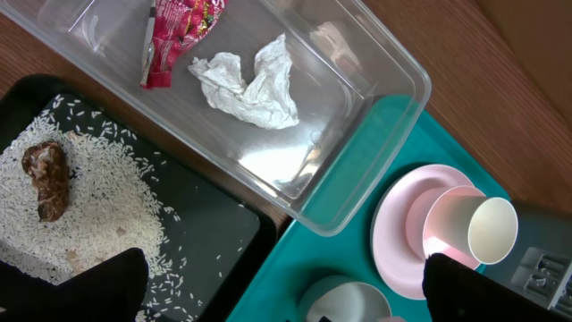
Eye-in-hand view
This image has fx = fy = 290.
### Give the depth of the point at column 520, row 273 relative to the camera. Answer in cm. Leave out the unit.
39.6

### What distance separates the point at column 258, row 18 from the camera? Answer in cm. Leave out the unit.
32.5

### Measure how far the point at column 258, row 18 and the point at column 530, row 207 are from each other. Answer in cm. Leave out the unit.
48.5

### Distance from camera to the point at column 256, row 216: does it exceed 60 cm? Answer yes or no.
no

